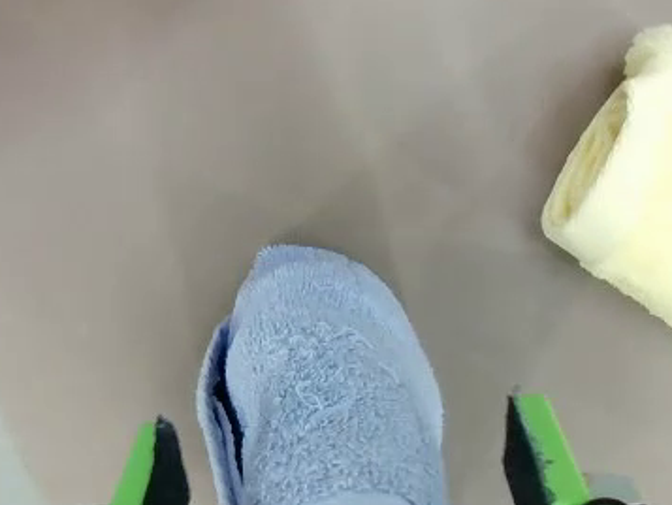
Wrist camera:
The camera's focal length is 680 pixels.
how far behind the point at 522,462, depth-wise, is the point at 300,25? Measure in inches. 5.1 inches
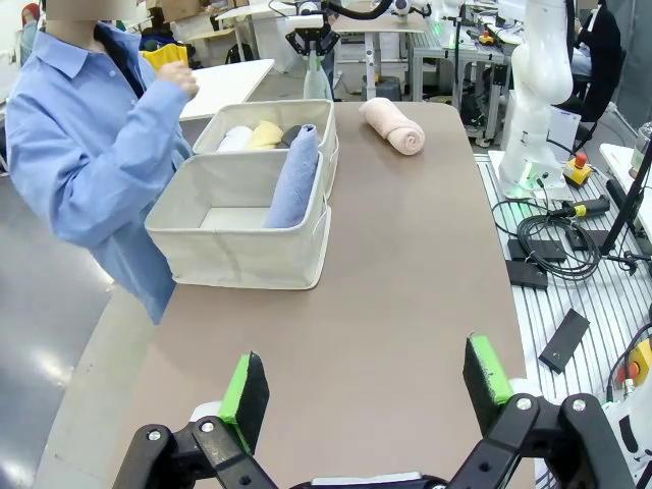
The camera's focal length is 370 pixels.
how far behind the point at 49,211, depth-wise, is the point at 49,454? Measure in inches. 27.9 inches
